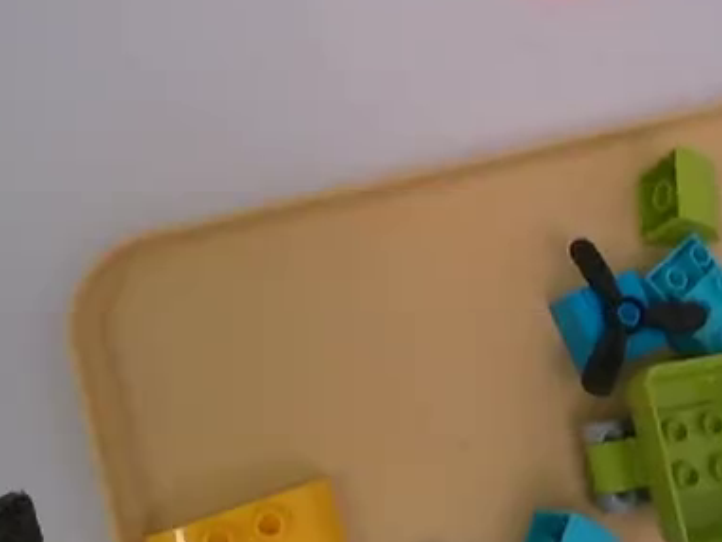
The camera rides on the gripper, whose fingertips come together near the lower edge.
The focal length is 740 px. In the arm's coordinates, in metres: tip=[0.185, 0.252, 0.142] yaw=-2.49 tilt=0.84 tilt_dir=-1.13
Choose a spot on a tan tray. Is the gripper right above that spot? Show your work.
Tan tray: at (349, 330)
Spot straight below the gripper: (292, 531)
Error right in the image ≈ 0.020 m
Error up in the image ≈ 0.073 m
Image right, in the arm's axes = (cos(yaw), sin(yaw)) = (cos(-2.49), sin(-2.49)) = (-0.795, -0.606)
Image up, in the arm's axes = (-sin(yaw), cos(yaw)) = (0.606, -0.795)
Move = error right * image right + error up * image up = 0.020 * (-0.795, -0.606) + 0.073 * (0.606, -0.795) = (0.028, -0.070) m
Target = tip + move = (0.185, 0.252) + (0.028, -0.070) = (0.213, 0.182) m
Length of the move = sqrt(0.028^2 + (-0.070)^2) = 0.075 m
Lined up (within 0.02 m)? 0.075 >= 0.02, so no
